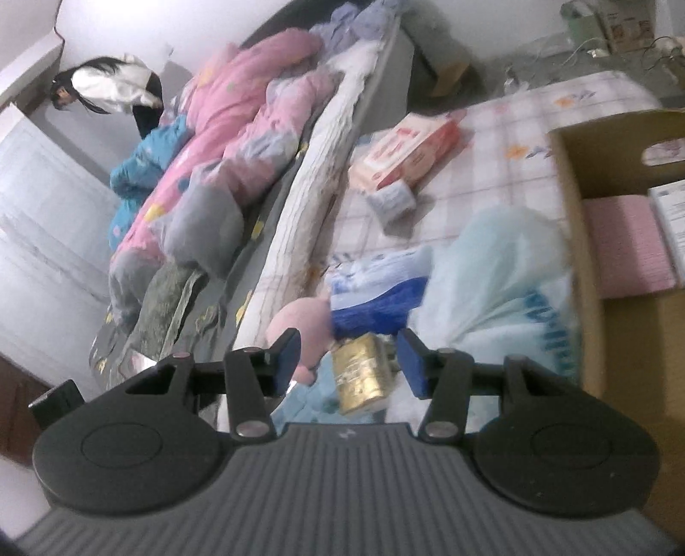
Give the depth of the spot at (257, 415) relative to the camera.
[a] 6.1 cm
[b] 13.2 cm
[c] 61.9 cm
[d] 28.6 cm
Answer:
a
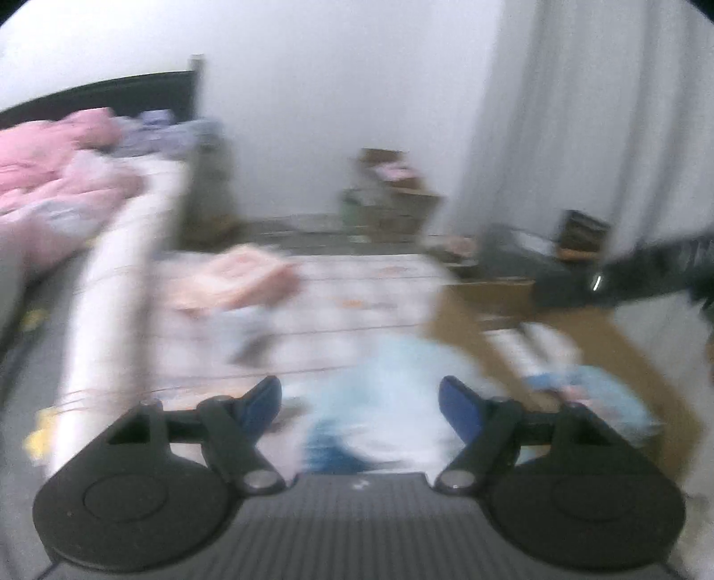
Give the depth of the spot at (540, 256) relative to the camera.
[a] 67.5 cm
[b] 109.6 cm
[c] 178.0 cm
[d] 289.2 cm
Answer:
b
